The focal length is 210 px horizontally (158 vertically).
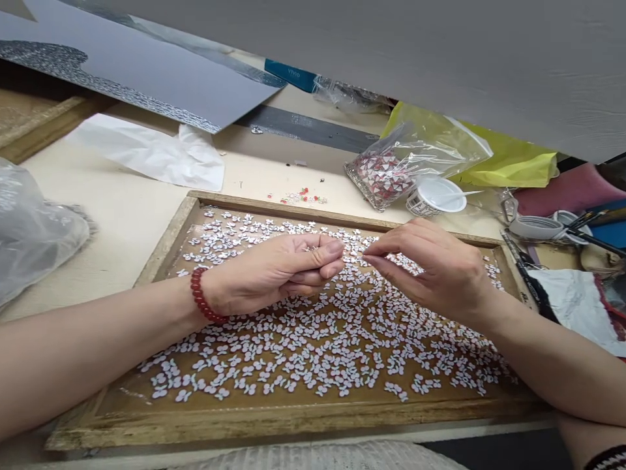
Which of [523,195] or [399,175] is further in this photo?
[523,195]

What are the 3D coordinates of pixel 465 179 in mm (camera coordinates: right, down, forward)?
(280, -134, 358)

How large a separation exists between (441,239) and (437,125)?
8.93 inches

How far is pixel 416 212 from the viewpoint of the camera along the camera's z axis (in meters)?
0.332

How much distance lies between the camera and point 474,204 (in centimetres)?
38.3

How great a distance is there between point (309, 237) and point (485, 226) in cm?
36.7

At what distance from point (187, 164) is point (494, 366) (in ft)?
1.682

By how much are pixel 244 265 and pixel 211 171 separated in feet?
0.684

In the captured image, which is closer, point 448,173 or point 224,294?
point 224,294

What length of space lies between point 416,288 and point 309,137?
368 millimetres

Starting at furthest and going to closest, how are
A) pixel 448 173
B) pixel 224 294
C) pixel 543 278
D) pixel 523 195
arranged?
pixel 523 195, pixel 543 278, pixel 448 173, pixel 224 294

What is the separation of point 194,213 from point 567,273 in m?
0.559

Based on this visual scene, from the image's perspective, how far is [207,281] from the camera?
153 mm

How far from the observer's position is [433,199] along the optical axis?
1.097ft

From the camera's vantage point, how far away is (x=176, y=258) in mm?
229

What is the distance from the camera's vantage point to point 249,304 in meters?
0.165

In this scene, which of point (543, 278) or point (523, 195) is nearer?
point (543, 278)

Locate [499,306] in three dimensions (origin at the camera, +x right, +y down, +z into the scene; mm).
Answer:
(141, 71, 146)

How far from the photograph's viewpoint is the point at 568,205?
35.5 cm

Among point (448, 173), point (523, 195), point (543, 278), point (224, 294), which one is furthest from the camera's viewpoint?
point (523, 195)

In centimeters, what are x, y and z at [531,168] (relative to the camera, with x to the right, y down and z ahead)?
(28.1, -11.4, 24.5)

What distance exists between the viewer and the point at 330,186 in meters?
0.324

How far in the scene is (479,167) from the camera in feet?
0.977
